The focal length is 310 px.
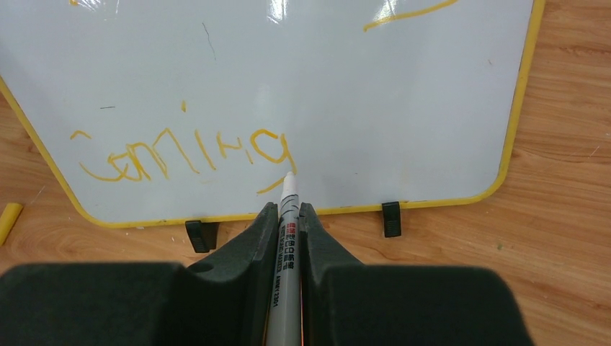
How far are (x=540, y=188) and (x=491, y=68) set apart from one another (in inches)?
5.44

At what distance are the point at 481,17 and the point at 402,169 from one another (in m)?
0.10

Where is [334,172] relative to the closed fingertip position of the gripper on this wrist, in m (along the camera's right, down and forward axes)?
(0.030, -0.018, 0.082)

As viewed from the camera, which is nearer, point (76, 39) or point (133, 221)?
point (76, 39)

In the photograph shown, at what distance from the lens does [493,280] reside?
3.4cm

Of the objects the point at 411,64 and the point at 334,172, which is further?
the point at 334,172

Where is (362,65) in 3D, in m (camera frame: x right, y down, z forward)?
(0.037, -0.065, 0.191)

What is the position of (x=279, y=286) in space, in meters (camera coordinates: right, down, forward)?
(-0.007, 0.036, 0.096)

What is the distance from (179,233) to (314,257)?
0.774ft

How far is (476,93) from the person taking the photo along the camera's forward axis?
0.20m

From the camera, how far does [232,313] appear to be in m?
0.05

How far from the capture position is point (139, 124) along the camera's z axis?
0.22 metres

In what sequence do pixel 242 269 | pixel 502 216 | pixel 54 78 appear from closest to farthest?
pixel 242 269 < pixel 54 78 < pixel 502 216

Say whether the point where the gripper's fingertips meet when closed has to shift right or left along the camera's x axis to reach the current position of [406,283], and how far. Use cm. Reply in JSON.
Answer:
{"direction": "right", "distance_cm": 1.7}

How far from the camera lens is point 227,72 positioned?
0.650ft

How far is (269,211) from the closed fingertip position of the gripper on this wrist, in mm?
18

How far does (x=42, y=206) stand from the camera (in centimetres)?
31.8

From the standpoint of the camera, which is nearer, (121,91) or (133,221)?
(121,91)

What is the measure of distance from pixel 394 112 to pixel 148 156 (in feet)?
0.60

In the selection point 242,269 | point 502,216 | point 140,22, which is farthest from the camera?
point 502,216

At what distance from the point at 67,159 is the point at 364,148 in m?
0.23

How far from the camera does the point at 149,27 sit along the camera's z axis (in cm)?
18.7

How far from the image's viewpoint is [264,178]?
23.7cm

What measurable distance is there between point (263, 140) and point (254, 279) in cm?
15.7

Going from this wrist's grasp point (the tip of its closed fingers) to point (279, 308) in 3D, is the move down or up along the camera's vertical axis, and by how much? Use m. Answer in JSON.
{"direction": "down", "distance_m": 0.020}

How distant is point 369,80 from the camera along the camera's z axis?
0.20m

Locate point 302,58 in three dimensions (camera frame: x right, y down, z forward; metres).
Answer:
(0.000, -0.069, 0.191)
